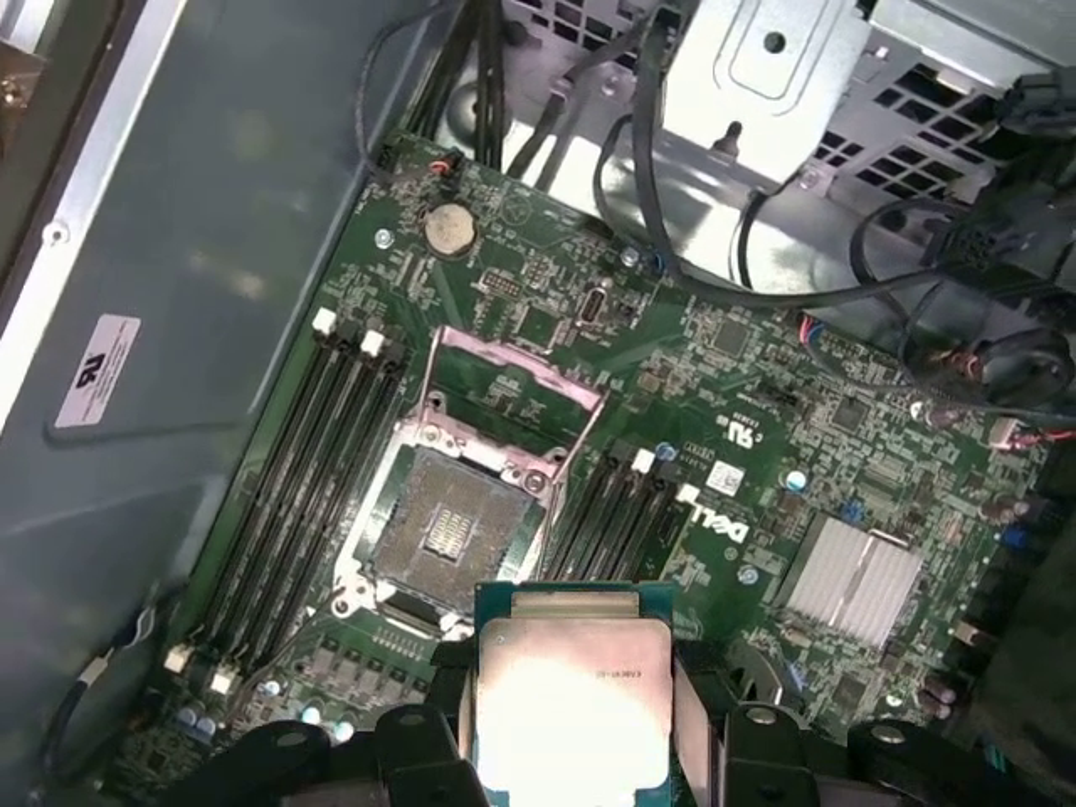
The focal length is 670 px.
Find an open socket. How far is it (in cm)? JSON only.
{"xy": [449, 527], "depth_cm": 27.4}
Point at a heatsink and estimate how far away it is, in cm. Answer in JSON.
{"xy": [853, 580], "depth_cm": 26.9}
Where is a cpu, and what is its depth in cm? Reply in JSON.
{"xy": [572, 693], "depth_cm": 14.2}
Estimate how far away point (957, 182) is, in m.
0.25
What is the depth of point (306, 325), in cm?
27.3
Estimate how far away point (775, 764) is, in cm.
9.2
